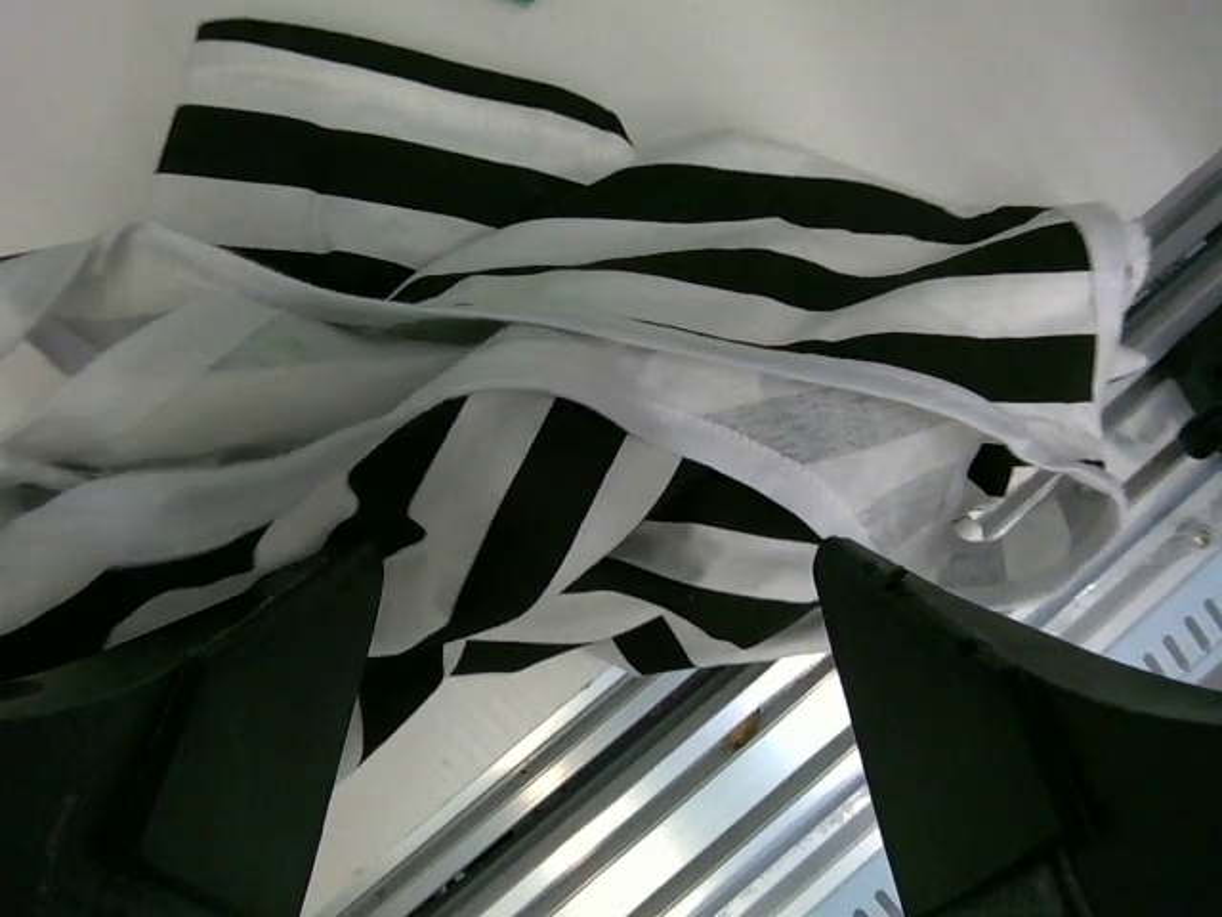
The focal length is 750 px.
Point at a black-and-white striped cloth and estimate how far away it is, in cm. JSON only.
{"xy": [413, 316], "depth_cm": 18.2}
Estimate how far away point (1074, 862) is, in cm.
7.2
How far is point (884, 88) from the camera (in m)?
0.263
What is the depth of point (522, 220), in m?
0.234
